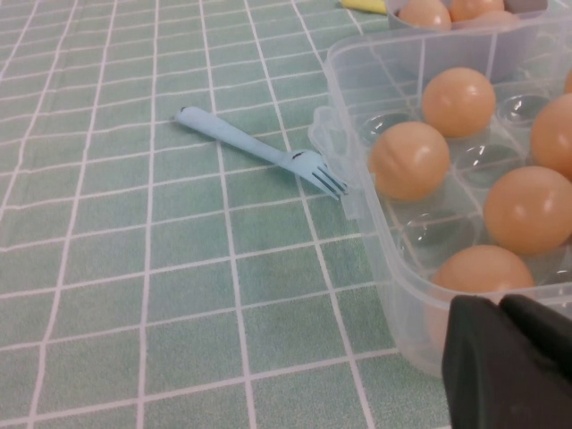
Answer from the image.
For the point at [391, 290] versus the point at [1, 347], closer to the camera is the point at [391, 290].
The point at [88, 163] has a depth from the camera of thirty-seven centimetres.
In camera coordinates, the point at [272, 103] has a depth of forty-one centimetres.
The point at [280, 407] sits twenty-two centimetres from the camera.
